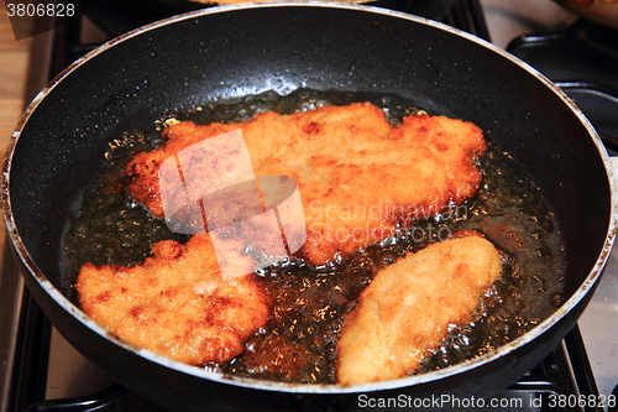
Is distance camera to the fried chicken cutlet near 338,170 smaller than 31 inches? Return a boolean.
True

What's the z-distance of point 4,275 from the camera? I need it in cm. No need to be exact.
Depth: 39 centimeters.

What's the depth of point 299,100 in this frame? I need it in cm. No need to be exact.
Depth: 45 centimeters.

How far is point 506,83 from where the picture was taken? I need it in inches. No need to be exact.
The depth is 17 inches.

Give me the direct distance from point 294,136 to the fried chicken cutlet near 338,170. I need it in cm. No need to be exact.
Roughly 3 centimeters.

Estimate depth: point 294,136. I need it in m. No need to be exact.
The camera is 0.41 meters from point 294,136.

